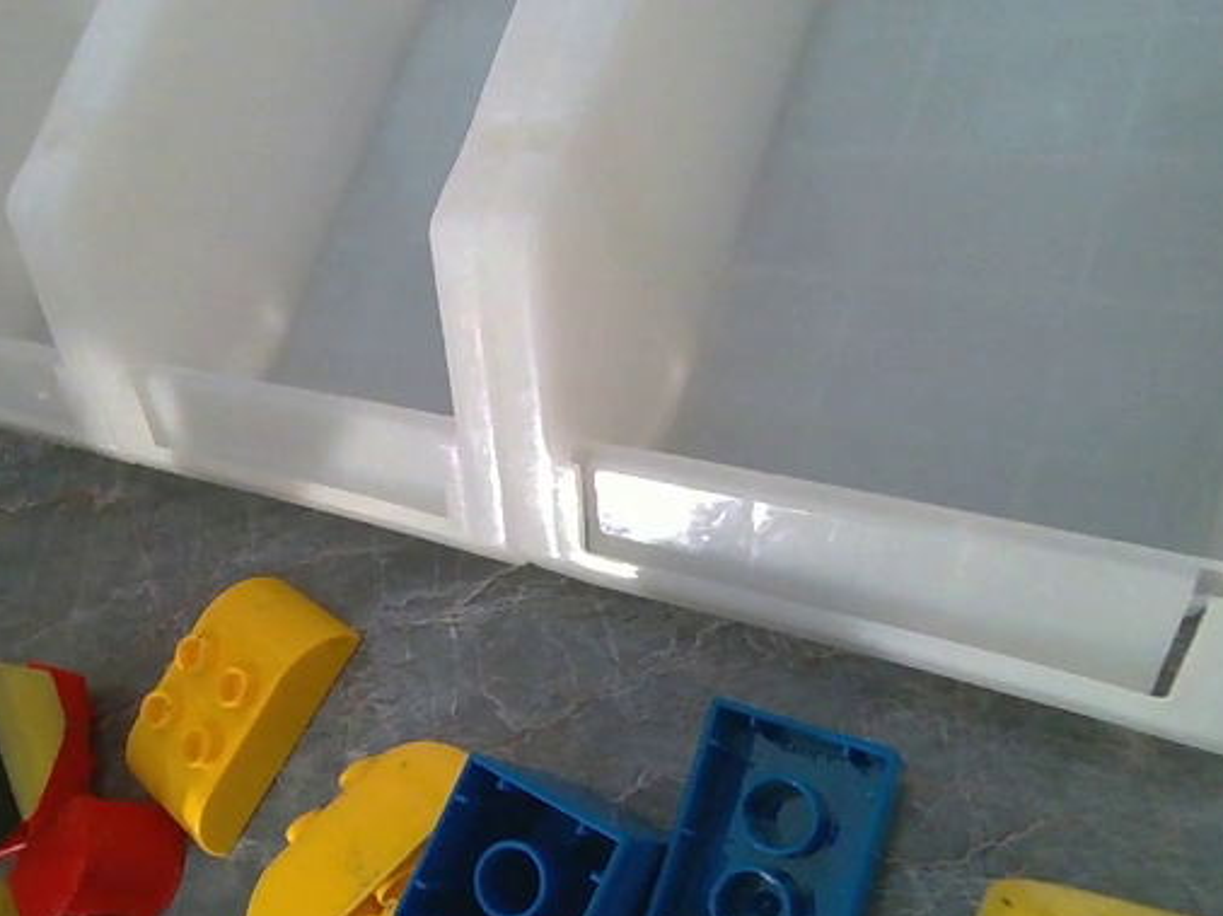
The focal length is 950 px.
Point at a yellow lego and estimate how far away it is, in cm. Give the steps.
Position in the image: (238, 694)
Edges: (167, 807), (298, 595)
Size in the image = √((298 − 167)² + (807 − 595)²) = 249 px
Actual size ≈ 5.8 cm
Distance = focal length × actual size / size in the image = 950 × 5.8 / 249 = 22.1 cm
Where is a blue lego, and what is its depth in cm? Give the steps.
Position in the image: (764, 883)
Edges: (672, 841), (866, 900)
Size in the image = √((866 − 672)² + (900 − 841)²) = 203 px
Actual size ≈ 3.2 cm
Distance = focal length × actual size / size in the image = 950 × 3.2 / 203 = 15.0 cm
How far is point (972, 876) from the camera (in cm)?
16.1
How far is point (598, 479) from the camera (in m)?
0.165
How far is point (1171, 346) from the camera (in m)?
0.170
